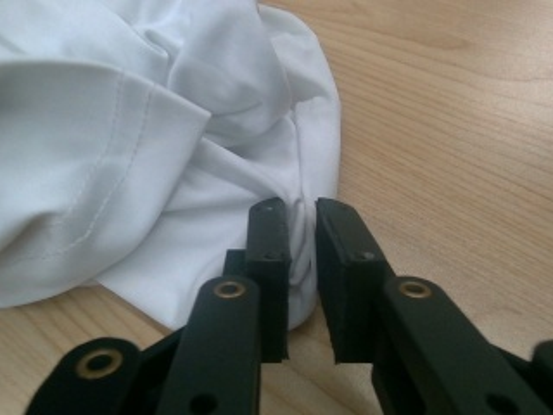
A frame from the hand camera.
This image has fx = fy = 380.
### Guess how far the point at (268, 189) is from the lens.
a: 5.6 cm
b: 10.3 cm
b

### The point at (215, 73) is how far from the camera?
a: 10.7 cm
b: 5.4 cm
a

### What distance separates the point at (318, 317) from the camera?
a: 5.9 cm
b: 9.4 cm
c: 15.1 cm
b

